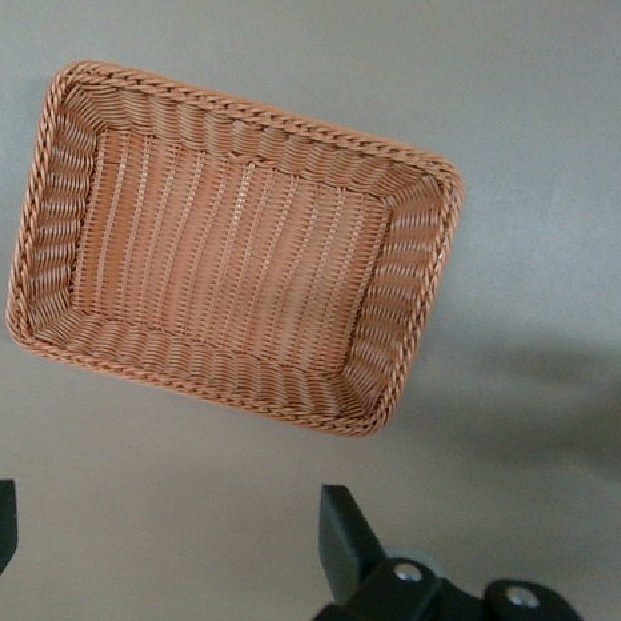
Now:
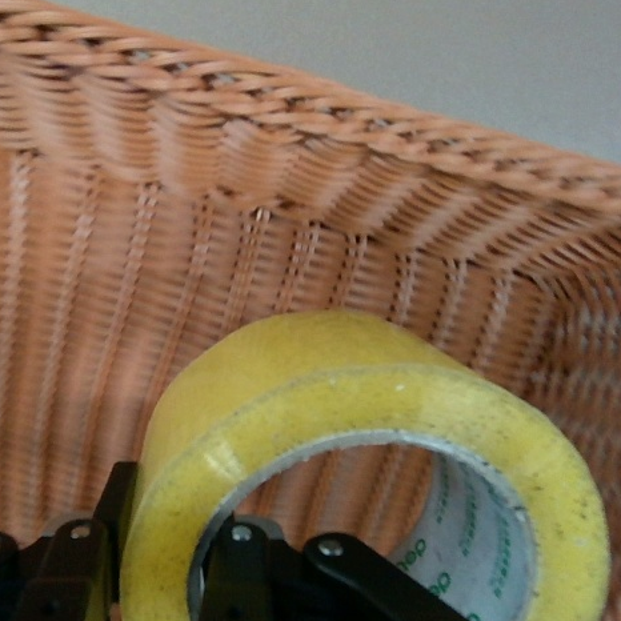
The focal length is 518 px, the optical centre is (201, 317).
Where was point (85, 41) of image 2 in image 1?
[183, 92]
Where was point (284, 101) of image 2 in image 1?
[253, 113]
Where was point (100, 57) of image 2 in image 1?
[188, 98]
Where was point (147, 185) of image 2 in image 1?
[201, 151]
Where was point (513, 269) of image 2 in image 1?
[370, 192]
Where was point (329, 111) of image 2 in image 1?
[270, 116]
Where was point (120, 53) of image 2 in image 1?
[195, 96]
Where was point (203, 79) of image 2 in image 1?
[224, 105]
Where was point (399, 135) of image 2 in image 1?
[296, 125]
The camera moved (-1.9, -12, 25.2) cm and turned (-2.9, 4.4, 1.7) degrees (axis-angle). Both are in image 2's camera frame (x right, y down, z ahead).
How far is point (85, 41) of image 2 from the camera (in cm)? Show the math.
Same point in image 1: (183, 92)
Lens distortion: small
Without the rotation = (183, 92) rotated by (2.9, -4.4, -1.7) degrees = (135, 60)
Disparity in x = 135 - 85 = 50 px
Pixels from centre = 135 - 201 = -66 px
Depth = (focal length * move right - pixels from centre * move ahead) / disparity = (518 * (-1.9) - (-66) * 25.2) / 50 = (-984.2 - (-1663.2)) / 50 = 679 / 50 = 13.6 cm
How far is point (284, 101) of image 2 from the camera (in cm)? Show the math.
Same point in image 1: (253, 113)
Lens distortion: small
Without the rotation = (253, 113) rotated by (2.9, -4.4, -1.7) degrees = (207, 82)
Disparity in x = 207 - 284 = -77 px
Pixels from centre = 207 - 201 = 6 px
Depth = (focal length * move right - pixels from centre * move ahead) / disparity = (518 * (-1.9) - 6 * 25.2) / (-77) = (-984.2 - 151.2) / (-77) = -1135.4 / (-77) = 14.7 cm
